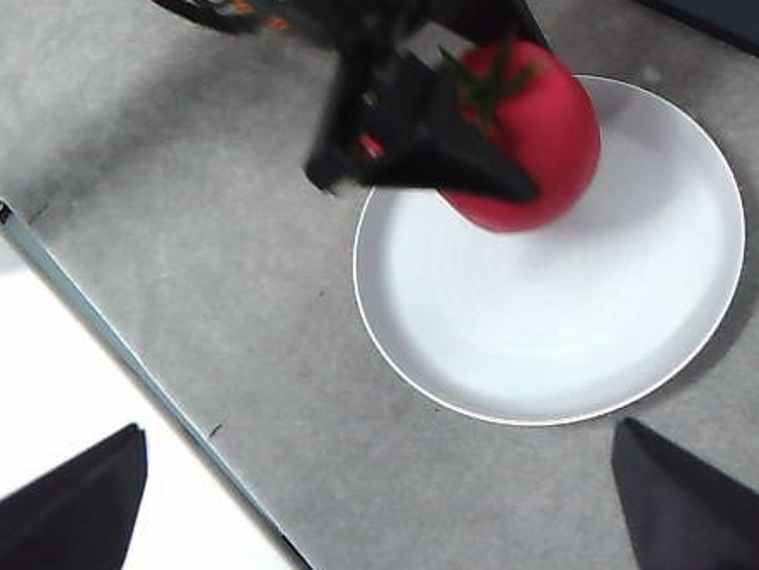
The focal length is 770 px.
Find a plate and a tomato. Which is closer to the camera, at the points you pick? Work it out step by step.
Plate: at (590, 314), depth ≈ 36.0 cm
Tomato: at (538, 142), depth ≈ 31.5 cm
Compare the depths: 31.5 < 36.0
Closer: tomato
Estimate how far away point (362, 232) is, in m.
0.406
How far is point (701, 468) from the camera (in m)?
0.102
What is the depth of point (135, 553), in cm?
39.9
